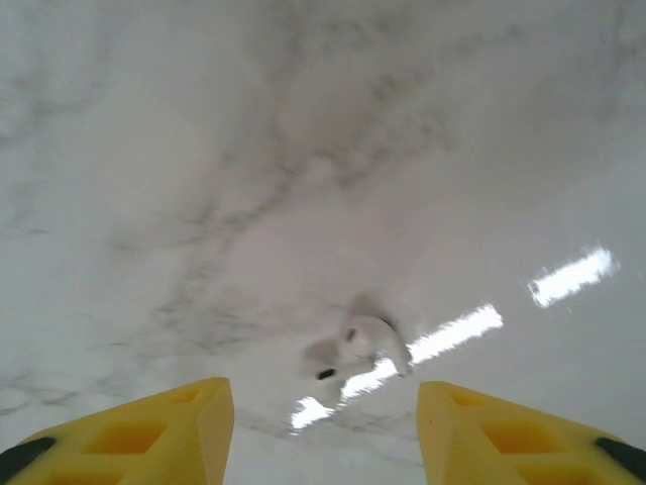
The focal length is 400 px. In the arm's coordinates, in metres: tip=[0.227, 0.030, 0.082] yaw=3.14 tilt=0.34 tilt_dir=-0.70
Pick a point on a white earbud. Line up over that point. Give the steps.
White earbud: at (366, 335)
Going straight down, the gripper lands at: (374, 291)
Offset right in the image ≈ -0.002 m
Offset up in the image ≈ -0.020 m
Image right, in the arm's axes = (cos(yaw), sin(yaw)) = (cos(3.14), sin(3.14)) = (-1.000, 0.002)
Image up, in the arm's axes = (-sin(yaw), cos(yaw)) = (-0.002, -1.000)
Move = offset right × image right + offset up × image up = -0.002 × (-1.000, 0.002) + (-0.020) × (-0.002, -1.000) = (0.002, 0.020) m
New position = tip + move = (0.227, 0.030) + (0.002, 0.020) = (0.229, 0.050) m
Length of the move = √(0.002² + 0.020²) = 0.02010 m
Already lined up (within 0.02 m)? 0.02010 ≥ 0.02, so no
